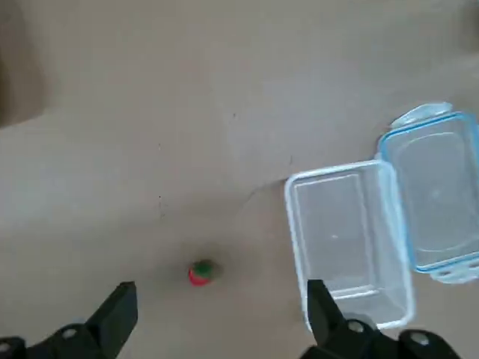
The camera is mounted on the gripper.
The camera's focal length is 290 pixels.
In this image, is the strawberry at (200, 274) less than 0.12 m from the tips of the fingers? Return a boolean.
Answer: False
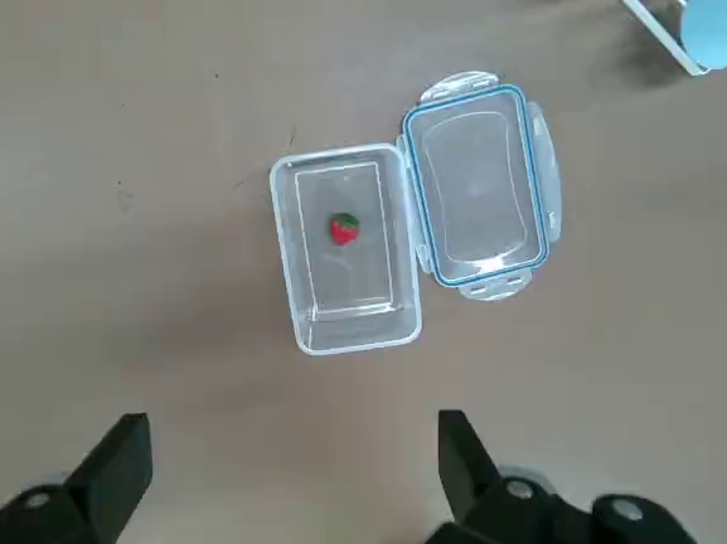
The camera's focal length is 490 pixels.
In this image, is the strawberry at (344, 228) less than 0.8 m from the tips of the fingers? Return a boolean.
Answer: True
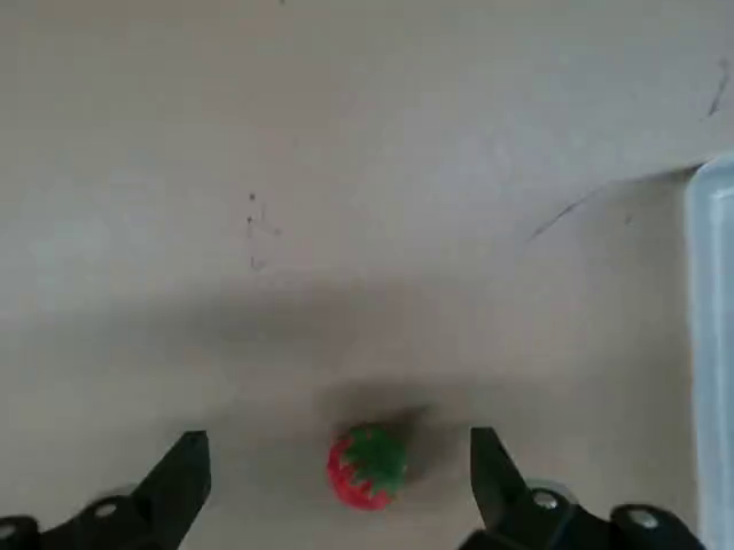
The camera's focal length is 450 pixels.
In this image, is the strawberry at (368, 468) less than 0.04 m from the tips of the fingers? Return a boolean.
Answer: True
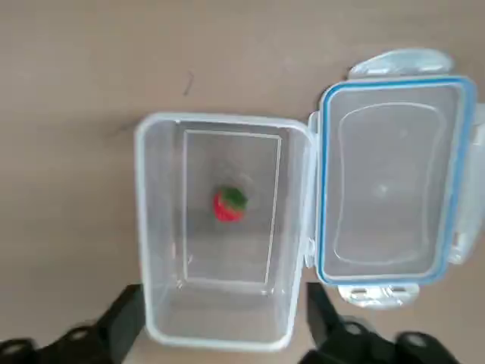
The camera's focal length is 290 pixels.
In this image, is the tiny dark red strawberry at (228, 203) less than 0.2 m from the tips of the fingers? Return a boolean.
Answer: True
